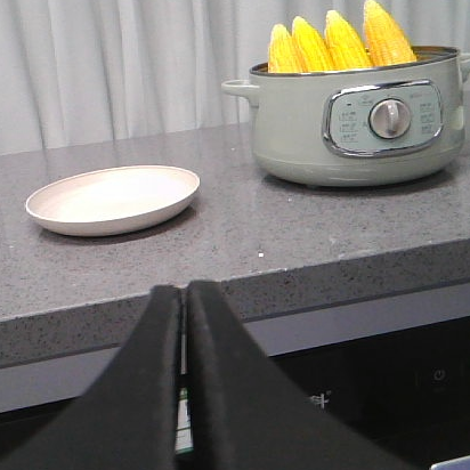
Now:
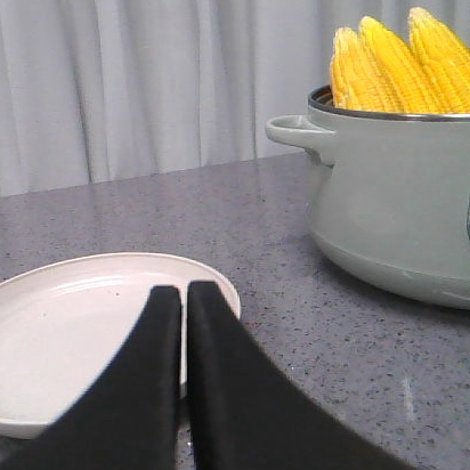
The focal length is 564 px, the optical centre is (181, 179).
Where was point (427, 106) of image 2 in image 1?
hidden
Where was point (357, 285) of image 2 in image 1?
[277, 182]
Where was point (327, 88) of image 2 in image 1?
[266, 63]
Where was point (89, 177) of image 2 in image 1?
[113, 135]
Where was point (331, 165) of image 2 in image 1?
[257, 107]
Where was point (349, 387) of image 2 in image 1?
[253, 218]
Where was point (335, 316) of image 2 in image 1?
[258, 195]
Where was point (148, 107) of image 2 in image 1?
[157, 84]
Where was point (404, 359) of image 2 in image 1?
[287, 208]
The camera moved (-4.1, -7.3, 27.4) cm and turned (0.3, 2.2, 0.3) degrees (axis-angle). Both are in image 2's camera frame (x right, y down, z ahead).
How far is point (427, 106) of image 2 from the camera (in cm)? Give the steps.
Match in image 1: hidden, so can't triangulate
Depth by eye: about 44.8 cm
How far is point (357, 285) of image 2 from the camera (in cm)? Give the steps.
Match in image 1: (277, 182)
Lens distortion: small
Without the rotation = (277, 182) rotated by (-0.3, -2.2, -0.3) degrees = (255, 184)
Disparity in x = 255 - 357 = -102 px
Pixels from centre = 255 - 181 = 74 px
Depth = (focal length * move right - pixels from centre * move ahead) / disparity = (564 * (-4.1) - 74 * 27.4) / (-102) = (-2312.4 - 2027.6) / (-102) = -4340 / (-102) = 42.5 cm
